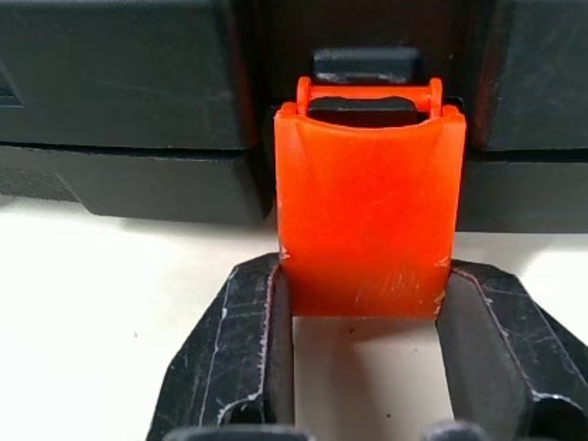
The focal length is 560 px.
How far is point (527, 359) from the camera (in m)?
0.067
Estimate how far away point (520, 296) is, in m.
0.081
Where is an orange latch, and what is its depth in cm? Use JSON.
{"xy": [365, 195], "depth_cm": 8.5}
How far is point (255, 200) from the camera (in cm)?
10.2
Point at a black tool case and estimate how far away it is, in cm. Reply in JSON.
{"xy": [108, 65], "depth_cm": 7.4}
